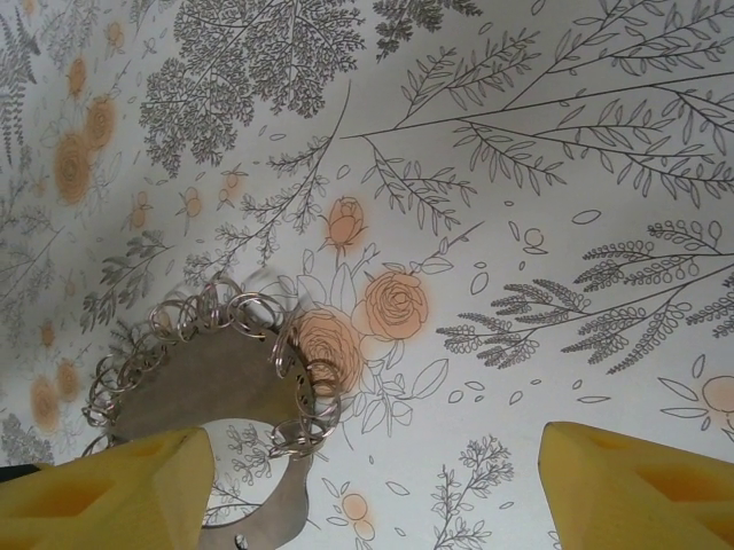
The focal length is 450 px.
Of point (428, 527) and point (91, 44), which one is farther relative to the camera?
point (91, 44)

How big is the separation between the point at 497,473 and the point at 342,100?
0.152 metres

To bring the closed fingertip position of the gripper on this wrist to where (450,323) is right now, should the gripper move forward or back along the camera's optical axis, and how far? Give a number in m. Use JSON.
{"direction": "forward", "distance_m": 0.068}

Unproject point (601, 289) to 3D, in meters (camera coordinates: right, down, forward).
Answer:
(0.071, 0.004, 0.136)

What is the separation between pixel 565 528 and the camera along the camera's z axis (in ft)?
0.274

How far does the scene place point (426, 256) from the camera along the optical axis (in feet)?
0.540

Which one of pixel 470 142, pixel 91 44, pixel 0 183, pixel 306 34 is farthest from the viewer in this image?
pixel 0 183

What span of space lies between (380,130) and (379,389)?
0.331ft

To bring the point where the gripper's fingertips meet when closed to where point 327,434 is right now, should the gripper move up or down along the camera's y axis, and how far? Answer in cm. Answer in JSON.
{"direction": "down", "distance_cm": 3.3}

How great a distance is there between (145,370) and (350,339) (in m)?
0.142

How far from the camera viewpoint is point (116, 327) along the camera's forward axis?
26.9 centimetres

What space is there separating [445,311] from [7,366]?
14.55 inches

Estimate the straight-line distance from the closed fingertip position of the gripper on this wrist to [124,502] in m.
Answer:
0.047

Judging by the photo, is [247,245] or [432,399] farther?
[247,245]

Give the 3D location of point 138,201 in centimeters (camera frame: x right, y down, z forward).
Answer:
(-13.1, -4.1, 25.0)

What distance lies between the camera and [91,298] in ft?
0.923

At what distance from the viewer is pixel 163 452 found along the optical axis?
78 mm

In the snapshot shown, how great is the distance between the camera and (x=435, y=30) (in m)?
0.157

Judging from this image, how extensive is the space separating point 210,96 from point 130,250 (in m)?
0.103

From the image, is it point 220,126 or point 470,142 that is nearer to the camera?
point 470,142

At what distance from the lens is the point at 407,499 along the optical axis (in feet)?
0.571

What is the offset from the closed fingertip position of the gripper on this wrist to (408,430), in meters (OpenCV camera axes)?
(0.014, 0.024, 0.079)

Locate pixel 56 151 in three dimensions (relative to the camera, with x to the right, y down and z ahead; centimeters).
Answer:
(-20.8, -8.1, 29.3)

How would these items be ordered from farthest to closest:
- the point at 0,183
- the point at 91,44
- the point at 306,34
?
the point at 0,183, the point at 91,44, the point at 306,34

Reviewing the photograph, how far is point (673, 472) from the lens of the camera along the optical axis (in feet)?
0.233

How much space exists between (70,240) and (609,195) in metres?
0.310

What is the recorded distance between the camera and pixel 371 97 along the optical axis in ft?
0.564
